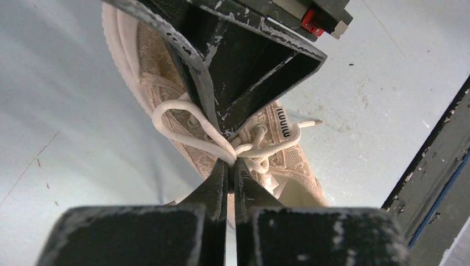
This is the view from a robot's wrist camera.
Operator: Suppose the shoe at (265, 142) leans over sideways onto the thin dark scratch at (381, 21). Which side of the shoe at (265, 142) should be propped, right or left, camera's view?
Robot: right
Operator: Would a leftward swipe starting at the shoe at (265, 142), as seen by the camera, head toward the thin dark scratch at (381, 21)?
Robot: no
